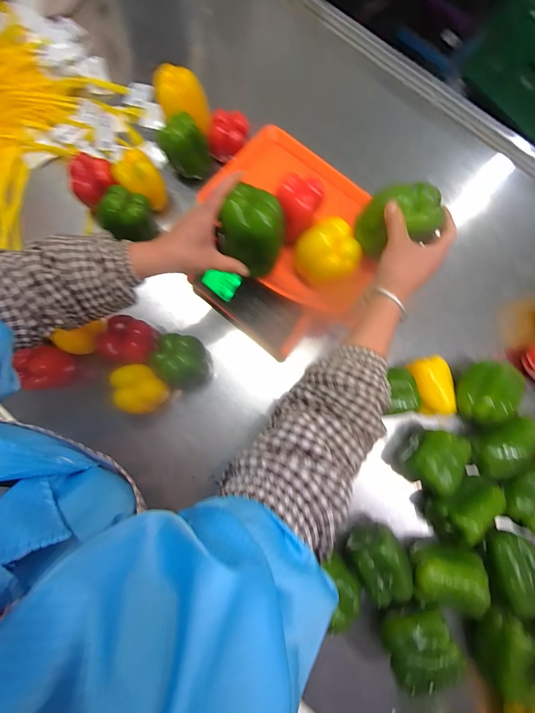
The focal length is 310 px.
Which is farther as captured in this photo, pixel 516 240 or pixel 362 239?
pixel 516 240

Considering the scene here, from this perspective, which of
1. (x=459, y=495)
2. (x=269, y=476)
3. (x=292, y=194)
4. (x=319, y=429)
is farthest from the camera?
(x=459, y=495)

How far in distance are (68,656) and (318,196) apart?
45.9 centimetres

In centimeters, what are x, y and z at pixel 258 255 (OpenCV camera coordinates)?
(-1.2, -13.2, 40.3)

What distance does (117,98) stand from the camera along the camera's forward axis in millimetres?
624

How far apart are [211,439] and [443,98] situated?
0.83 metres

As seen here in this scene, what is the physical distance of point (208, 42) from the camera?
33.85 inches

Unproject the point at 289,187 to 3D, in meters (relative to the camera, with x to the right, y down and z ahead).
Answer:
(0.028, -0.216, 0.393)

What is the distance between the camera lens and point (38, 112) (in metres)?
0.59

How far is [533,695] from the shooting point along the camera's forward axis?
0.42 m

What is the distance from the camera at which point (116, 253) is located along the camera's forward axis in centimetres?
35.7

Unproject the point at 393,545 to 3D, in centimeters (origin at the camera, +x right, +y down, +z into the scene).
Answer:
(18.3, 27.4, 44.7)

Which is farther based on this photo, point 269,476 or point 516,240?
point 516,240

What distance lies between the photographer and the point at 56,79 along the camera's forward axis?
0.60 m

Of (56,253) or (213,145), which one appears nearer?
(56,253)

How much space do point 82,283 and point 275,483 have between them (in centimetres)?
29.7

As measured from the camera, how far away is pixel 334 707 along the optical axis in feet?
1.70

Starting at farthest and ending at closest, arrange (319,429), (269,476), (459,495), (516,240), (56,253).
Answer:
(516,240) > (459,495) > (56,253) > (319,429) > (269,476)

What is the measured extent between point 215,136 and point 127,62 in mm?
534

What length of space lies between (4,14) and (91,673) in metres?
1.00

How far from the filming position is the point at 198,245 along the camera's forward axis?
0.38 metres

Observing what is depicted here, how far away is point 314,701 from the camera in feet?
1.73

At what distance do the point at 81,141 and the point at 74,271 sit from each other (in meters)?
0.44
